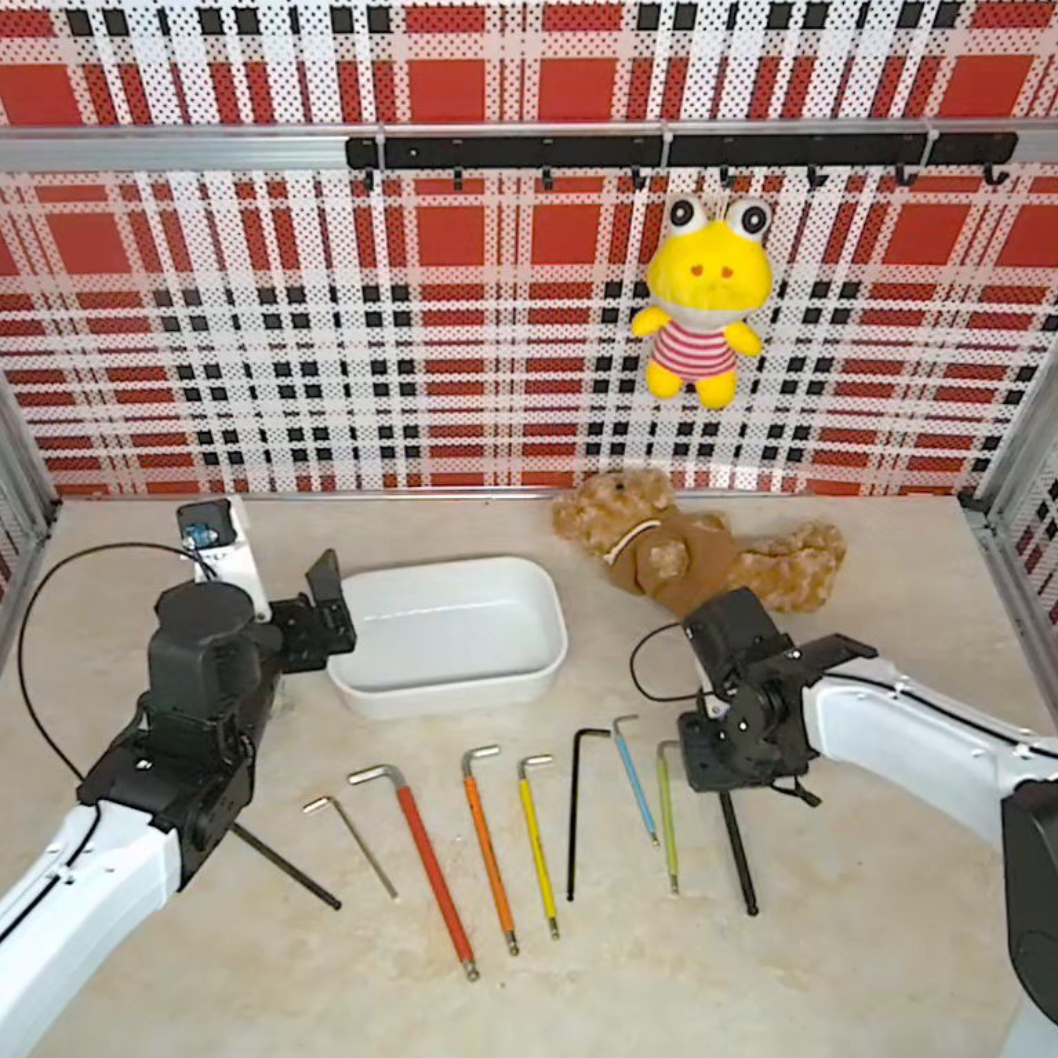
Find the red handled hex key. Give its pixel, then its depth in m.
(415, 825), 0.959 m
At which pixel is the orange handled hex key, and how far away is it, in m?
(488, 849), 0.944 m
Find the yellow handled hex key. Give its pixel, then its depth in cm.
(535, 832), 95.9 cm
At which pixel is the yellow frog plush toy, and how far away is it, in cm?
(708, 271), 93.0 cm
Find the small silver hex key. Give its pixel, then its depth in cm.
(324, 799), 97.7 cm
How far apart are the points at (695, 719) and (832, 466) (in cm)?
53.9
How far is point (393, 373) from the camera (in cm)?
116.1
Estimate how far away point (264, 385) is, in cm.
117.4
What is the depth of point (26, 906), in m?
0.502
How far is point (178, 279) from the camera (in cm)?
105.3
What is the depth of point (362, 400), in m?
1.192
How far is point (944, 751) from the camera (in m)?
0.568
